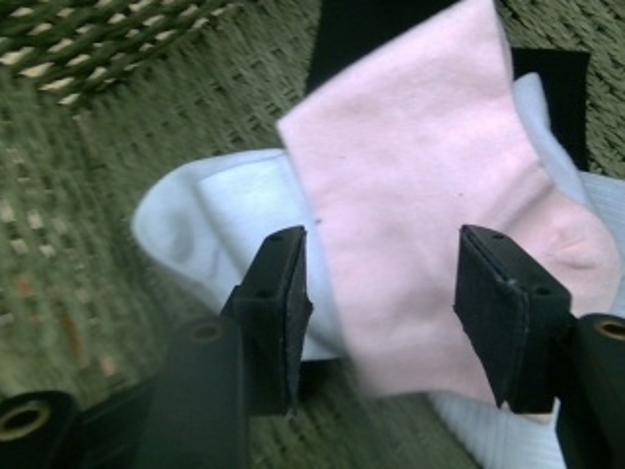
- What's the distance from my viewpoint to the surface at [479, 88]?
- about 0.143 m
- Which of these is closer to the viewer: the surface at [288, 100] or the surface at [8, 251]?
- the surface at [8, 251]
- What's the camera's distance to the surface at [541, 229]?
- about 0.138 m
